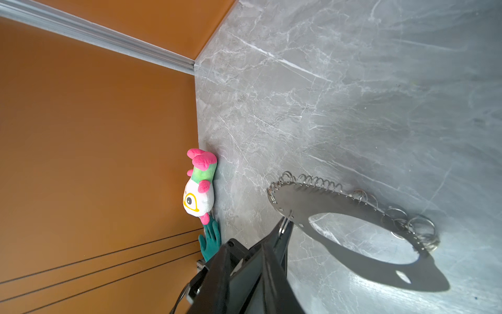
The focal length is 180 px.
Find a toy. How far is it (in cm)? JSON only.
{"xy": [199, 191], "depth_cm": 48.6}
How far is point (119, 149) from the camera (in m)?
0.56
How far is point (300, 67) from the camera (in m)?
0.32
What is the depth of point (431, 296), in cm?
18.9
